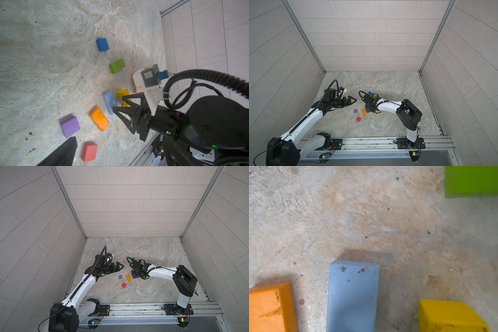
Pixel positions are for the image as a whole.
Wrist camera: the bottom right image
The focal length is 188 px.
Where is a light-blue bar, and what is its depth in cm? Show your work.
Location: (353, 313)
Edge pixels: (327, 315), (375, 319)
Span in pixels = sqrt((375 - 327)^2 + (319 - 315)^2) = 48 px
Actual span: about 2.9 cm
Depth = focal length * actual span / span in pixels = 188 * 2.9 / 48 = 11.4 cm
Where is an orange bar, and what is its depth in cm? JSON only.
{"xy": [268, 330], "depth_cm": 11.9}
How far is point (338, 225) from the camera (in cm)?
12.3
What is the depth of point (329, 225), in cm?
12.4
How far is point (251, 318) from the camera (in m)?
0.119
